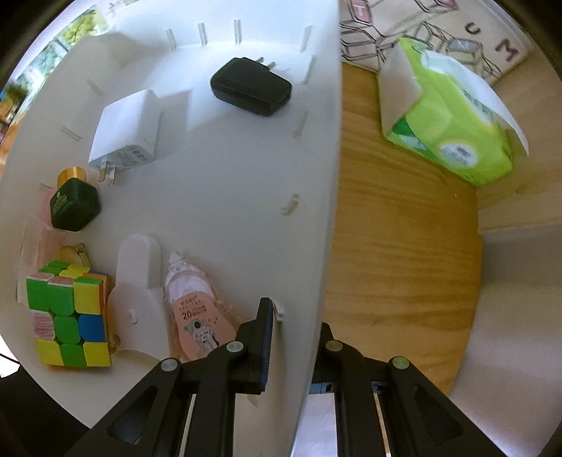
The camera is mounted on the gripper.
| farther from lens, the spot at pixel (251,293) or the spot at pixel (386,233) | The spot at pixel (386,233) |
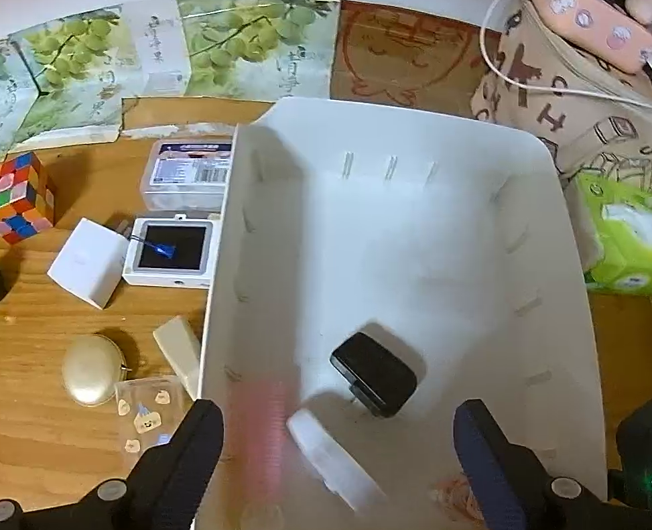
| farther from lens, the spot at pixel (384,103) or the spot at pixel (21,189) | The spot at pixel (384,103) |
